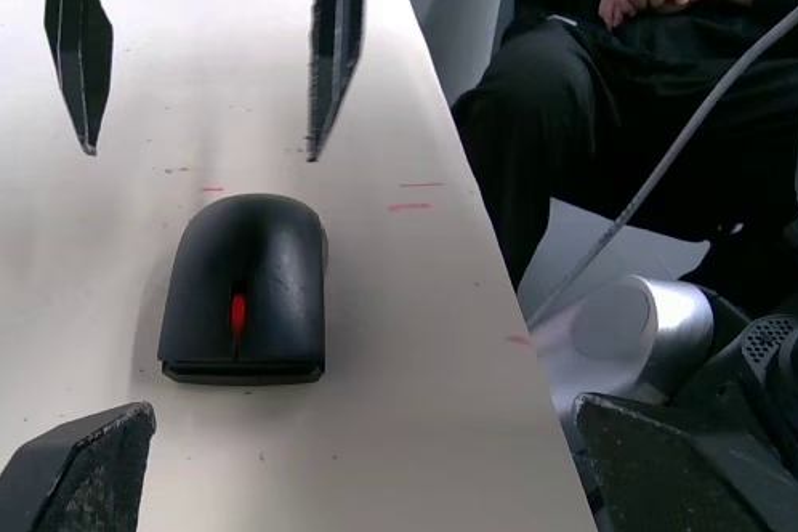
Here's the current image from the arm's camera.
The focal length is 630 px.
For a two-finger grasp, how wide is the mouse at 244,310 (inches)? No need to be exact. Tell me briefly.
Looks like 2 in.
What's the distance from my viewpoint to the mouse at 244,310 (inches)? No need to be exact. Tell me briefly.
I'd say 9 in.
